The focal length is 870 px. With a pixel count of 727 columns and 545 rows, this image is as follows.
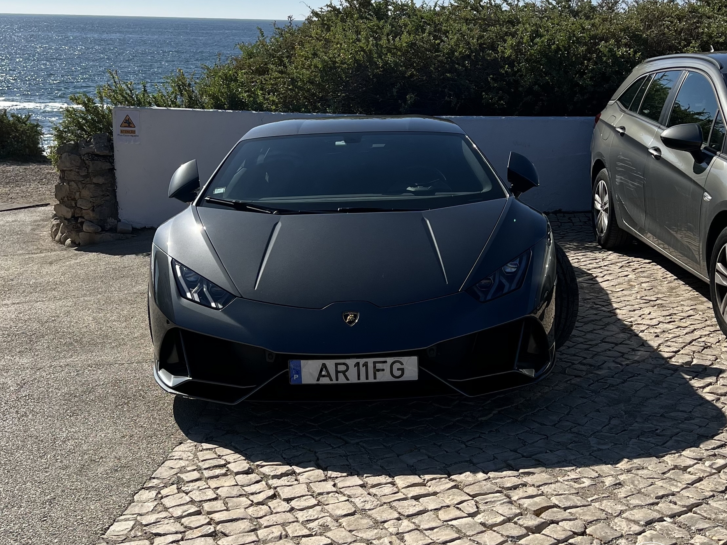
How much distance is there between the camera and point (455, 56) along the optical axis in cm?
1122

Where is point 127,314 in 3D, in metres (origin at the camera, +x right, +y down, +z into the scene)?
(-1.82, 0.32, 6.72)

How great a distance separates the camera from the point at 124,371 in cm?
534

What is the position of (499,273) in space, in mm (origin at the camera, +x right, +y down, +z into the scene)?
(661, 5, 4253)

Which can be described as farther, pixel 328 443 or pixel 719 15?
pixel 719 15

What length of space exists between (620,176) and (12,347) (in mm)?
4939

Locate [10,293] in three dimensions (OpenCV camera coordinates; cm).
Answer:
(-308, 19, 761)

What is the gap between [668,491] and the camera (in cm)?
356

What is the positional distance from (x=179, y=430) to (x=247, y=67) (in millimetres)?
11390

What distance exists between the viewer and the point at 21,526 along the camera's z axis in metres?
3.45

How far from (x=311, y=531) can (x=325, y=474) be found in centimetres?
50

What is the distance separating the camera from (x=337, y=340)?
393cm

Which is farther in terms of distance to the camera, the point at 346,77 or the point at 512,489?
the point at 346,77

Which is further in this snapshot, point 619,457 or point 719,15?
point 719,15

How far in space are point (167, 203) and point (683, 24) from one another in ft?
24.6

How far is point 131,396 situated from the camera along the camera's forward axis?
490 cm

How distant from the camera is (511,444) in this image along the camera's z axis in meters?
4.05

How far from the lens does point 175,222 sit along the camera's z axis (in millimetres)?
5010

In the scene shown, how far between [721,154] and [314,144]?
2.60 meters

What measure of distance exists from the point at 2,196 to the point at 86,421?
37.3 ft

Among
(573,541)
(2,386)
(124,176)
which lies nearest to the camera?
(573,541)

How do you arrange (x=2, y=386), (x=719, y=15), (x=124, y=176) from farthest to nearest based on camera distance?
(x=719, y=15) → (x=124, y=176) → (x=2, y=386)

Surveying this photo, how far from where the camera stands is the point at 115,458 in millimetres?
4090
